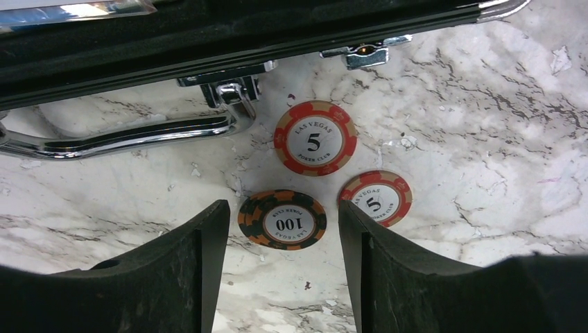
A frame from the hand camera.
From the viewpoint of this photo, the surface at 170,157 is 15.4 cm away.
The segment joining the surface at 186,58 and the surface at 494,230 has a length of 18.9 cm.
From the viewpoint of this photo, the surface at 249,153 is 15.2 cm away.
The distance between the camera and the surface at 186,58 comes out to 9.1 cm.
